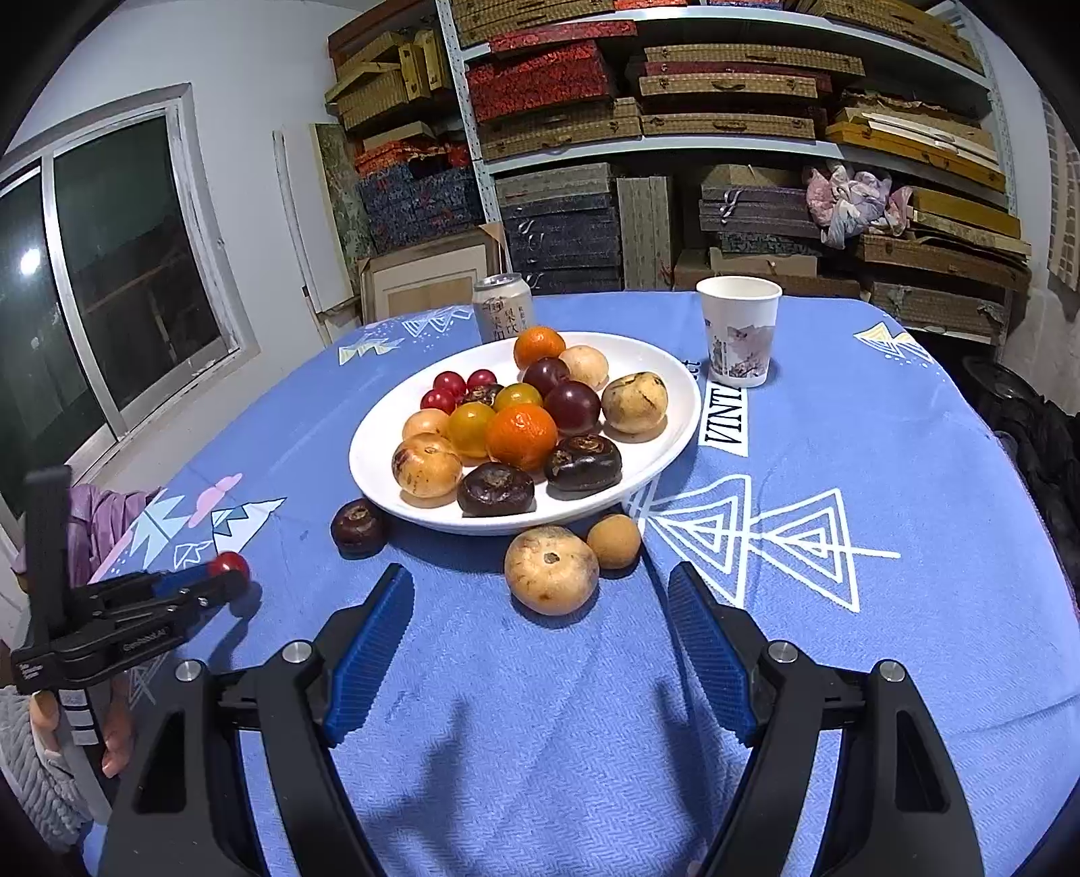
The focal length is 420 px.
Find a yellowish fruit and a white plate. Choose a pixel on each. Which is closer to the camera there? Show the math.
Yellowish fruit: at (613, 537), depth ~ 19.9 cm
White plate: at (376, 436), depth ~ 31.2 cm
Compare the depths: 19.9 < 31.2
Closer: yellowish fruit
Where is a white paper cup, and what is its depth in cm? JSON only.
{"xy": [736, 305], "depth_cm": 27.8}
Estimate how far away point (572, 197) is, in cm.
115.1
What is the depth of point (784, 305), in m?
0.458
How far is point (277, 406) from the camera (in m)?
0.499
